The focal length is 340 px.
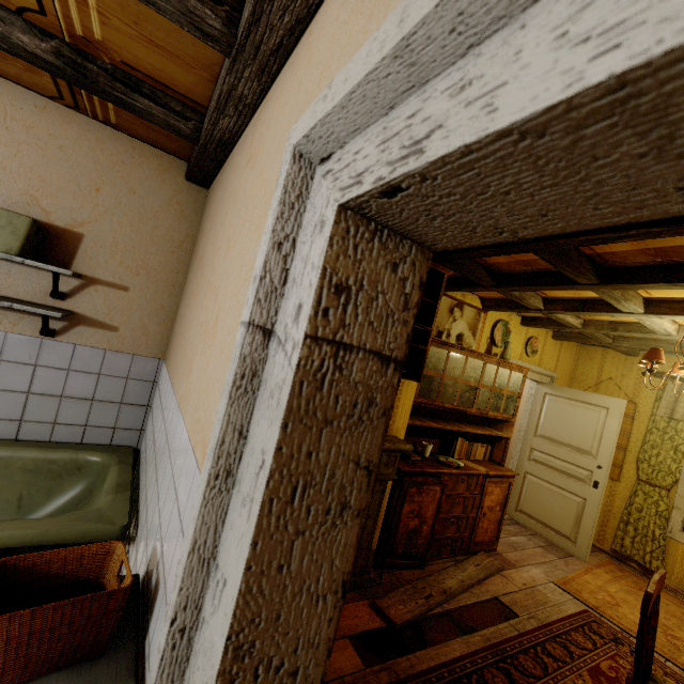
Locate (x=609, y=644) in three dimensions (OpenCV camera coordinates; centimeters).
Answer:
(226, 256, 289)

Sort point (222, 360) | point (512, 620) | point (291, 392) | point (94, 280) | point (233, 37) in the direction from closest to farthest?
point (291, 392), point (222, 360), point (233, 37), point (94, 280), point (512, 620)

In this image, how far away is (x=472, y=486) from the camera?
3715mm

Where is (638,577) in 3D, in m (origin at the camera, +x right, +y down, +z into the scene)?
(3.70, 2.94, 4.27)

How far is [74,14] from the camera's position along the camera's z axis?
4.52 feet

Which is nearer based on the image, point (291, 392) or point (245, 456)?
point (291, 392)

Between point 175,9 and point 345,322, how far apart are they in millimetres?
1270

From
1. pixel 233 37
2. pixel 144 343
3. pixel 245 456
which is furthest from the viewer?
pixel 144 343

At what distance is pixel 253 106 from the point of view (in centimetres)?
147

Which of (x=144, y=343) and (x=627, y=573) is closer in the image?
(x=144, y=343)

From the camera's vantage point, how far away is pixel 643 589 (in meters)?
4.00

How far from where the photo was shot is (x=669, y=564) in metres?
4.25

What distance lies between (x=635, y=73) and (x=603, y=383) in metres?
6.37

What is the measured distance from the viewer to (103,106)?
2.03 m

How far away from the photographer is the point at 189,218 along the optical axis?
257cm

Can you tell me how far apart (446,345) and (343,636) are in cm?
246

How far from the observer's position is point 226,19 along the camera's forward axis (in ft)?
3.63

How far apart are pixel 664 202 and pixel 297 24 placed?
3.80ft

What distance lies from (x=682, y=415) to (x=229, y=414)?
588 cm

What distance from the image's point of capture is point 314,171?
26.7 inches

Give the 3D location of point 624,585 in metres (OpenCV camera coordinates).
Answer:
(3.29, 2.83, 3.98)

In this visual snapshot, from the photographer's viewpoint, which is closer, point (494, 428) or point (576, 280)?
point (576, 280)

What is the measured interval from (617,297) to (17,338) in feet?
14.1
